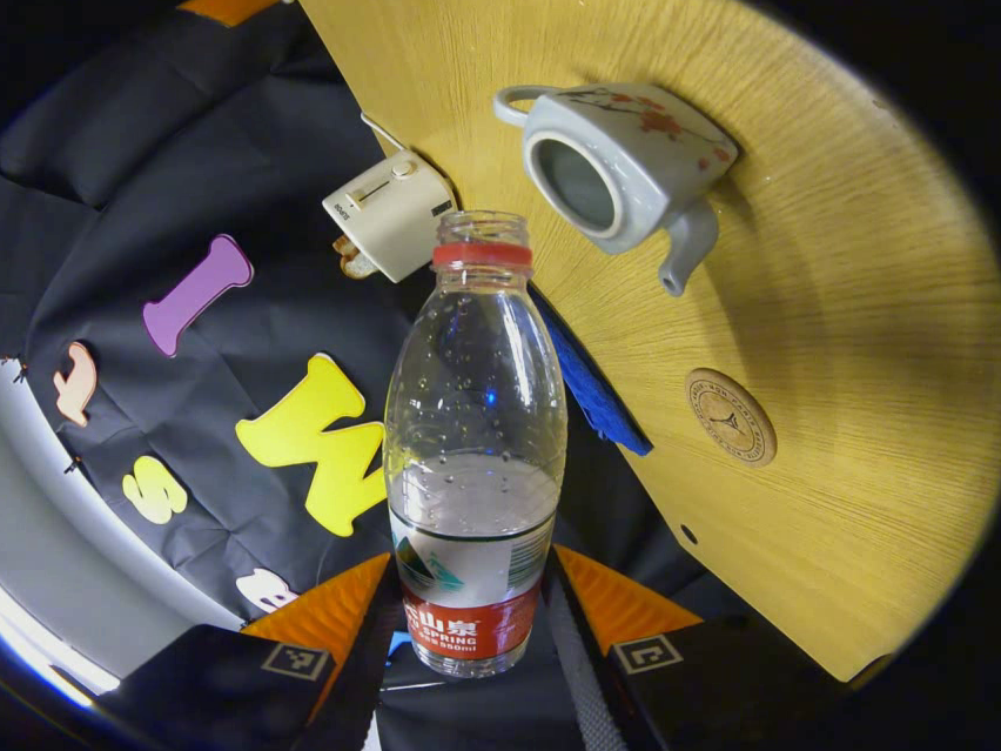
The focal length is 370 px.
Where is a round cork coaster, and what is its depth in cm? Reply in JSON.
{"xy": [730, 413], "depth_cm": 29.3}
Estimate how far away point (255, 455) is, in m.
0.638
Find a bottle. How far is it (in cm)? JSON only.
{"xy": [474, 416], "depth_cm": 9.6}
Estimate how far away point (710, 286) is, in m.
0.215
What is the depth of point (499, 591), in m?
0.105
